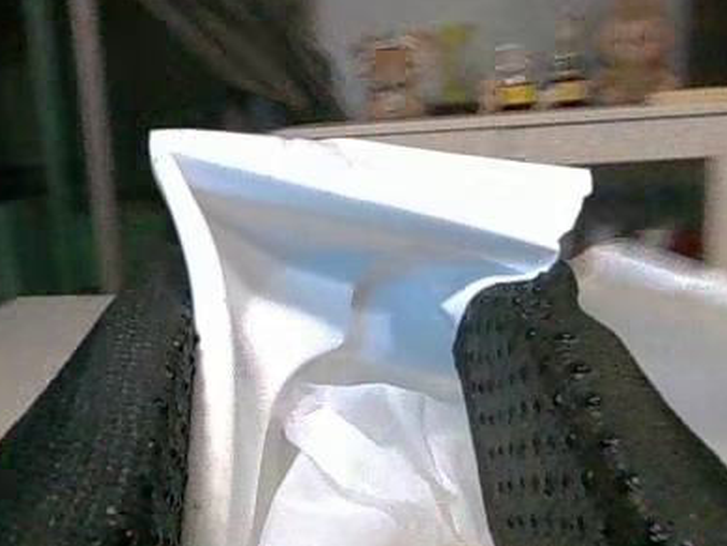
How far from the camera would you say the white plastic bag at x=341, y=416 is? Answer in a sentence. It's about 3.9 in away.
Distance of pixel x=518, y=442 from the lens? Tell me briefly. 3.0 in, roughly.
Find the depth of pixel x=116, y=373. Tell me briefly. 2.5 in from the camera.
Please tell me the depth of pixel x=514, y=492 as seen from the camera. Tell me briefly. About 3.1 in from the camera.
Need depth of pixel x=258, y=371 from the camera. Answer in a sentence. The depth is 3.6 in.
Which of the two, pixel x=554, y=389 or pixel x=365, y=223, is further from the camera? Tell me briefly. pixel x=365, y=223
